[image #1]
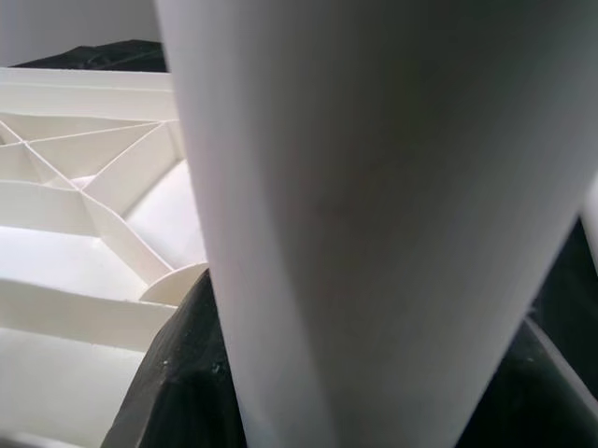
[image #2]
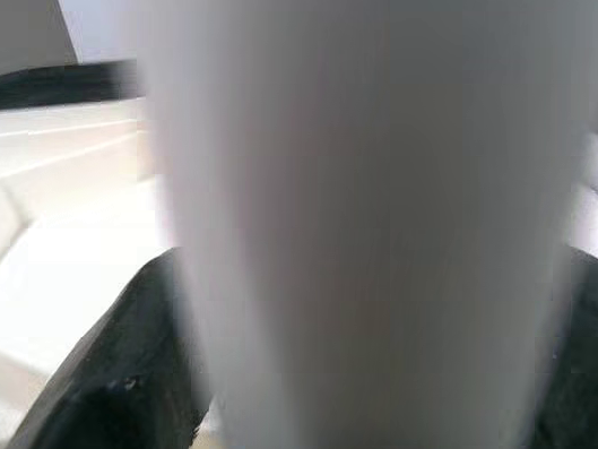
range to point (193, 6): 61 mm.
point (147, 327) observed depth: 63 mm.
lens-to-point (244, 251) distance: 62 mm.
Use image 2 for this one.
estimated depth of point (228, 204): 59 mm.
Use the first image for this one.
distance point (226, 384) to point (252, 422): 9 mm.
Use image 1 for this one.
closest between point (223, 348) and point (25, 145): Point (223, 348).
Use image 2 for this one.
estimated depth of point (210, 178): 57 mm.
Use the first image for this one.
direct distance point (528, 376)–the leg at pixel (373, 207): 39 mm.
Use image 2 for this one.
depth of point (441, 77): 48 mm.
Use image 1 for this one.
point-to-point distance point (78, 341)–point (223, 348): 124 mm.
